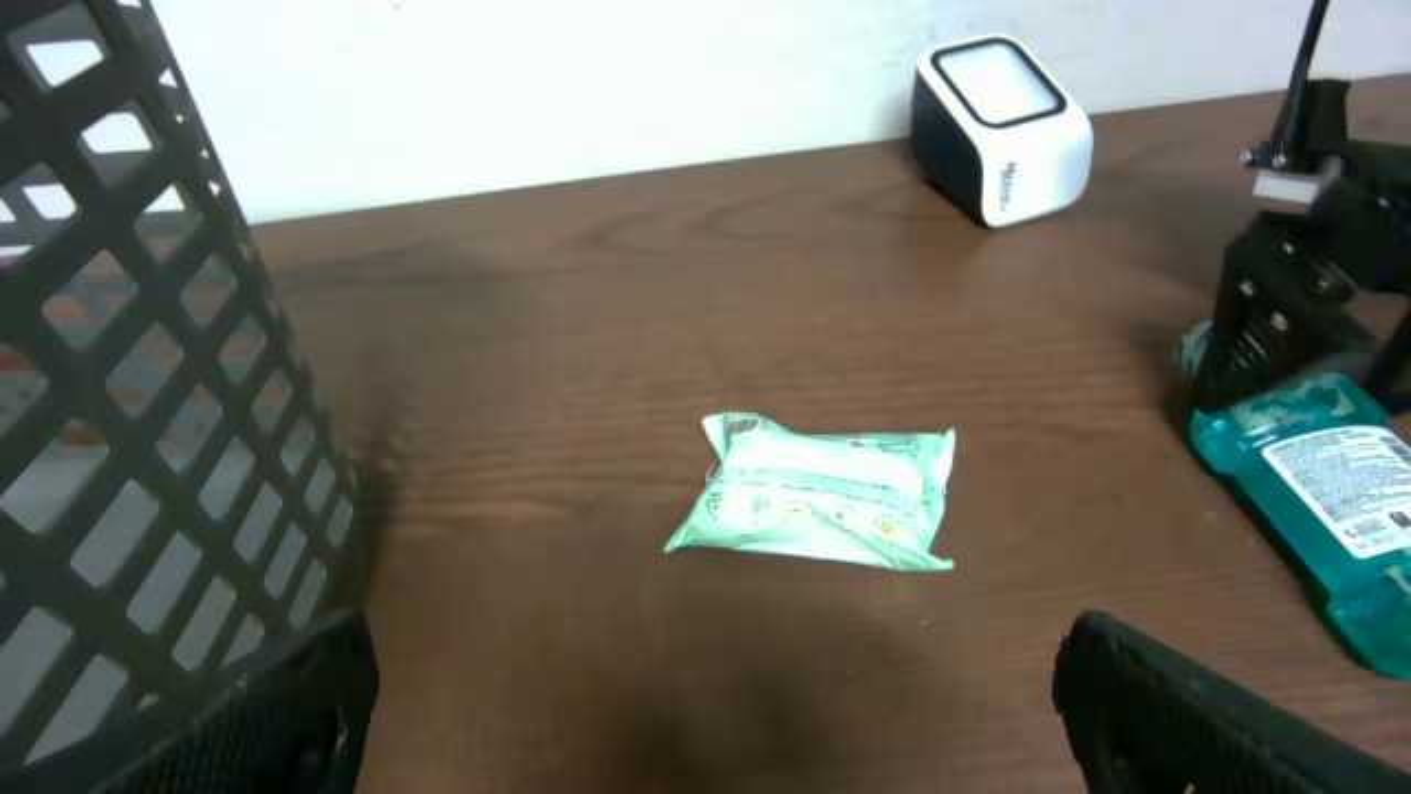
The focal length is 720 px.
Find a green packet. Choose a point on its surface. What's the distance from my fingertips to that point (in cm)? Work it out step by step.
Where the fingertips would meet: pixel (706, 651), depth: about 9.5 cm
Green packet: pixel (825, 497), depth: about 31.9 cm
Ahead = object depth - fingertip depth = 31.9 - 9.5 = 22.4 cm
Right of the fingertips: about 5.1 cm
Down from the fingertips: about 1.1 cm
Straight-line distance = sqrt(ahead^2 + right^2 + down^2) = sqrt(22.4^2 + 5.1^2 + 1.1^2) = 23.0 cm
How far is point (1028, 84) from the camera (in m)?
0.476
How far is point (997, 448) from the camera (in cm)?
35.5
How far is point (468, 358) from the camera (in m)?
0.438
